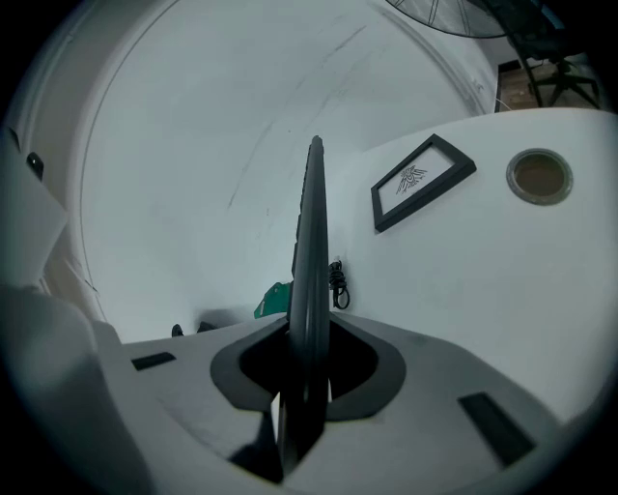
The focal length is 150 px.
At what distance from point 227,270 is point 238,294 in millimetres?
128

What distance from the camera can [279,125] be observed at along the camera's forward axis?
0.379 meters

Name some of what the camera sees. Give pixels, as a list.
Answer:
- keyboard (312, 232)

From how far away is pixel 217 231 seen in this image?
477mm

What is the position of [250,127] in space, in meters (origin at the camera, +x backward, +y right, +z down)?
(-0.367, -0.189, -0.369)

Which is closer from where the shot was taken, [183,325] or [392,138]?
[392,138]

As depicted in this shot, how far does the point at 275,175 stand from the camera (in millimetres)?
440

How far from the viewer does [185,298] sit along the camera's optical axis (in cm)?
55.8

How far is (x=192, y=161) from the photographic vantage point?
0.373 m

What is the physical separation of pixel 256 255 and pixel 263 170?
0.999ft

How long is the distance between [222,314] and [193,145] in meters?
0.733

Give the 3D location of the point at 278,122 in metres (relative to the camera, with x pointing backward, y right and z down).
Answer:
(-0.375, -0.100, -0.383)

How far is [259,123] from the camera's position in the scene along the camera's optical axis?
36.7cm

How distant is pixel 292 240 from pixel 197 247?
377 mm

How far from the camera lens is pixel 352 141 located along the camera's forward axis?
42.6cm

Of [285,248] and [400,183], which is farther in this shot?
[285,248]

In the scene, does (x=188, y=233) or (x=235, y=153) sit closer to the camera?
(x=235, y=153)

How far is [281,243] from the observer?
53.0 centimetres
